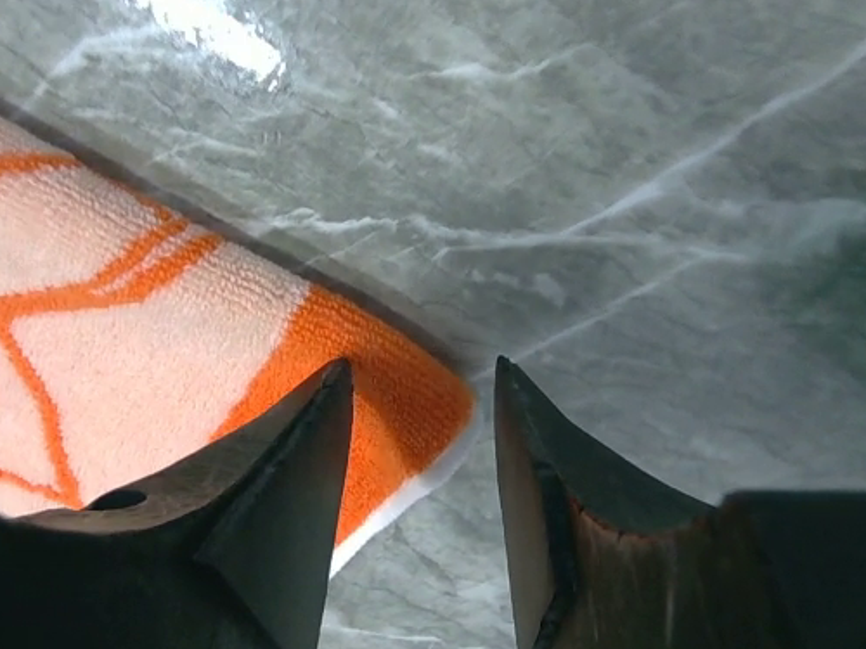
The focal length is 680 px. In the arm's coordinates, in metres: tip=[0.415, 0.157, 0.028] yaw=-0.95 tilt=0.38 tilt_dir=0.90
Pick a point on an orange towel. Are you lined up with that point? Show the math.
Orange towel: pixel (75, 336)
Where the gripper would land: (425, 353)
Error right in the picture ≈ -0.083 m
Error up in the picture ≈ 0.003 m
Picture right, in the arm's axes = (cos(yaw), sin(yaw)) = (cos(-0.95), sin(-0.95)) = (0.582, -0.813)
Picture up, in the arm's axes = (-sin(yaw), cos(yaw)) = (0.813, 0.582)
Move = error right * picture right + error up * picture up = -0.083 * (0.582, -0.813) + 0.003 * (0.813, 0.582) = (-0.046, 0.069) m
New position = tip + move = (0.415, 0.157) + (-0.046, 0.069) = (0.369, 0.226) m
Length of the move = sqrt((-0.046)^2 + 0.069^2) = 0.083 m
Lined up (within 0.02 m)? 0.083 >= 0.02, so no
